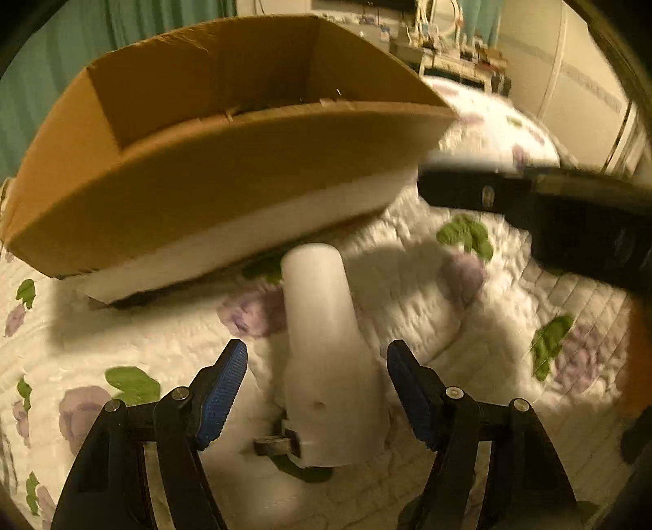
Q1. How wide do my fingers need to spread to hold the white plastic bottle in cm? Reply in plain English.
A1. The white plastic bottle: about 3 centimetres.

